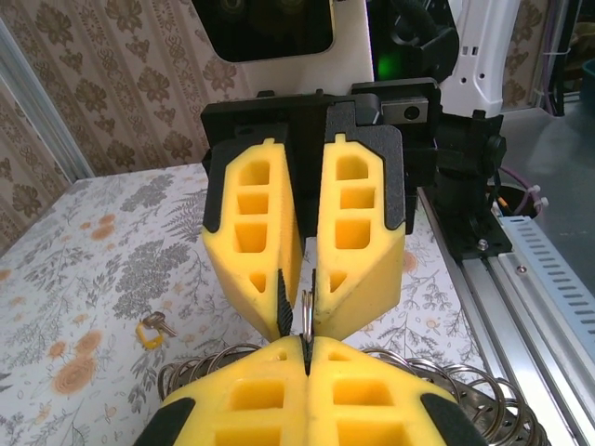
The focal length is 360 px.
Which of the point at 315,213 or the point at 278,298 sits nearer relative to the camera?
the point at 278,298

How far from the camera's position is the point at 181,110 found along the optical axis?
760 millimetres

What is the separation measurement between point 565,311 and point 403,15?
0.331 meters

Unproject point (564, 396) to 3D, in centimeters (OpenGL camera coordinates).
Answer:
(22.4, -14.7, -30.5)

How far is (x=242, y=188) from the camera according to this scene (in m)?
0.119

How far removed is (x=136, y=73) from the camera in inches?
28.24

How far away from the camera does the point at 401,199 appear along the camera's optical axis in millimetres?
107

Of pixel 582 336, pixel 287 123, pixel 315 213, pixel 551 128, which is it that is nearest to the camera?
pixel 287 123

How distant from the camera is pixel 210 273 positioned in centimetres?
49.6

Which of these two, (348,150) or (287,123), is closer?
(348,150)

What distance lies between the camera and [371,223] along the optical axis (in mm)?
105

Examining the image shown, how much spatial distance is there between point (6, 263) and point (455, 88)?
724 mm

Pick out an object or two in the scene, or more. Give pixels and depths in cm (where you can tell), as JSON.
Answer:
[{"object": "keyring", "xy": [305, 309]}, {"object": "yellow-tagged key", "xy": [152, 328], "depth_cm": 43.3}]

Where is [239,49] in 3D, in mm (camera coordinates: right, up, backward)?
(-22, 63, -130)

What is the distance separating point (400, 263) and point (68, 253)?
2.088 ft

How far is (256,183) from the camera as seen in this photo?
128 mm

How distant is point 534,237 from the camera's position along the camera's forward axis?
45.0 centimetres

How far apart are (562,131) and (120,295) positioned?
76.7 centimetres
